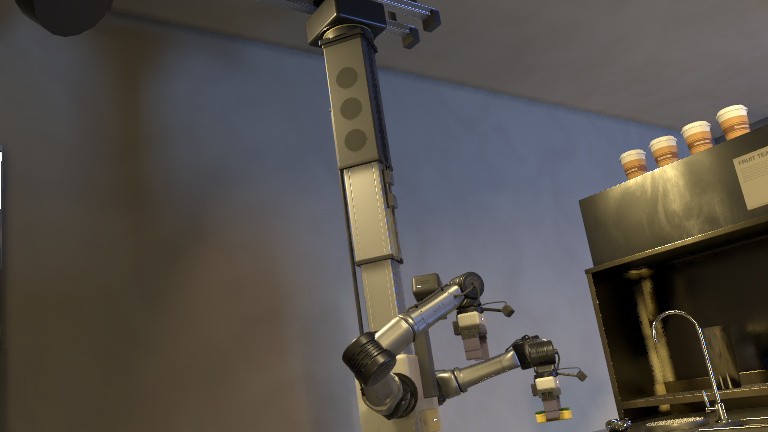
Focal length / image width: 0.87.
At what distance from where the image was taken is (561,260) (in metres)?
4.005

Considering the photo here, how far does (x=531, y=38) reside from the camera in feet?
11.652

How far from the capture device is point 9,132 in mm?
2444

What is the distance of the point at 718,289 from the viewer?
218.9cm

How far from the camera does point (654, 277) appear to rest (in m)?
2.376

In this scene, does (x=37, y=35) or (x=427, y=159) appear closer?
(x=37, y=35)

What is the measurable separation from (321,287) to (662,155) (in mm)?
1516

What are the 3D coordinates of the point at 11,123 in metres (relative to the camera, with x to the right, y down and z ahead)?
(-1.356, -0.337, 2.458)

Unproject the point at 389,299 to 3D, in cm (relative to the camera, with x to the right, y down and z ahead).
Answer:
(1.8, 27.0, 218.3)

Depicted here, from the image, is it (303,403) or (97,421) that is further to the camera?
(303,403)

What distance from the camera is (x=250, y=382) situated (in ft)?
8.786

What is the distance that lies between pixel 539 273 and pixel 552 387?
1.979 meters

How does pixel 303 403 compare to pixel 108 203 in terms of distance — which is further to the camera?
pixel 303 403

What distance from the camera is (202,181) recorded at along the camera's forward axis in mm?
2824

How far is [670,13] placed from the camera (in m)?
3.507

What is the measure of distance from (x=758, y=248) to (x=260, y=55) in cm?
223.7

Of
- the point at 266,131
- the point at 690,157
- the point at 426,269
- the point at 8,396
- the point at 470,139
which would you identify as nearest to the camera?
the point at 690,157

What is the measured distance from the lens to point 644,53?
12.825 ft

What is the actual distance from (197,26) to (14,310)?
1441 mm

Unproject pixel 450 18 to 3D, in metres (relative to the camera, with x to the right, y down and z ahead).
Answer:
(0.320, -0.952, 3.252)

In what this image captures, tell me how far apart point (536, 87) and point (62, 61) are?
266.9 centimetres

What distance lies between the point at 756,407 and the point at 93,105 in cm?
256.8

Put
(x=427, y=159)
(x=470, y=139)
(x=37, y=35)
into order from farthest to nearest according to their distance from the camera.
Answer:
(x=470, y=139) → (x=427, y=159) → (x=37, y=35)
